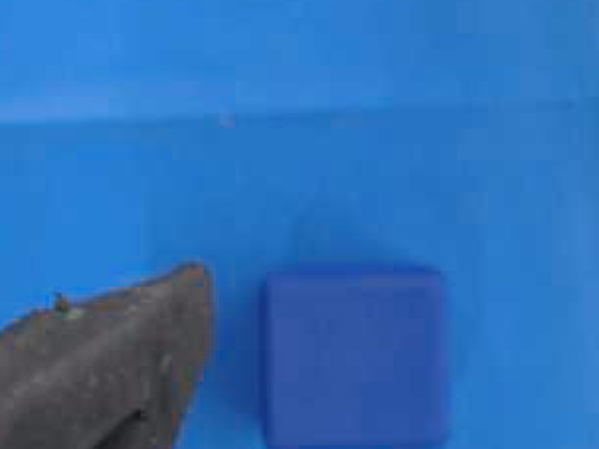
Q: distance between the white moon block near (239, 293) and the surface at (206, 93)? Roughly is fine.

This image doesn't seem to have a white moon block in it.

The surface at (532, 281) is how far from the camera? Roughly is fine.

Looks like 0.31 m.

Compute the depth of the blue block in camera coordinates. Roughly is fine.

About 0.27 m.

